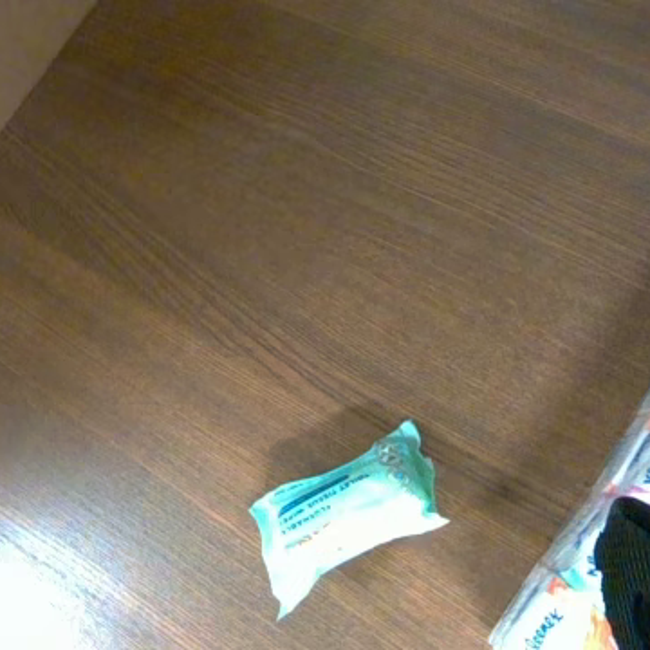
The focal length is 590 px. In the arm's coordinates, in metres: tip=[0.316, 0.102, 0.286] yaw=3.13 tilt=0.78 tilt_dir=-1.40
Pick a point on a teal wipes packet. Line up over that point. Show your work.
Teal wipes packet: pixel (329, 515)
Spot straight below the gripper: (393, 519)
Gap right in the image ≈ -0.037 m
Gap up in the image ≈ 0.003 m
Image right, in the arm's axes = (cos(yaw), sin(yaw)) = (cos(3.13), sin(3.13)) = (-1.000, 0.012)
Image up, in the arm's axes = (-sin(yaw), cos(yaw)) = (-0.012, -1.000)
Move = gap right × image right + gap up × image up = -0.037 × (-1.000, 0.012) + 0.003 × (-0.012, -1.000) = (0.037, -0.003) m
Target = tip + move = (0.316, 0.102) + (0.037, -0.003) = (0.353, 0.099) m
Distance to move = √(0.037² + (-0.003)²) = 0.037 m
Lined up already (within 0.02 m)? 0.037 ≥ 0.02, so no
